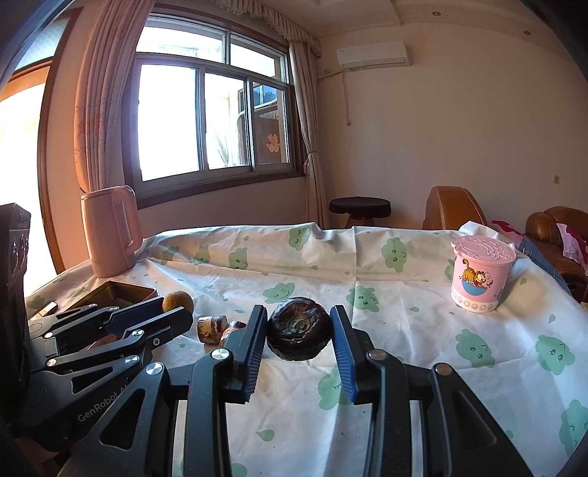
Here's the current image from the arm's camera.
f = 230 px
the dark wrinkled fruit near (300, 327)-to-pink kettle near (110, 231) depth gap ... 29.6 centimetres
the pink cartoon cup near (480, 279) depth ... 21.4 centimetres
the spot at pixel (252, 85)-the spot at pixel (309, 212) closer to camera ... the spot at pixel (252, 85)
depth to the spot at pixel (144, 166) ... 108.2 centimetres
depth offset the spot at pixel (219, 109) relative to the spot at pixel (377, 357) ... 139.2 centimetres
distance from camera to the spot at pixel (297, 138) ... 218.0 centimetres
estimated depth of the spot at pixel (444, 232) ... 36.2 centimetres
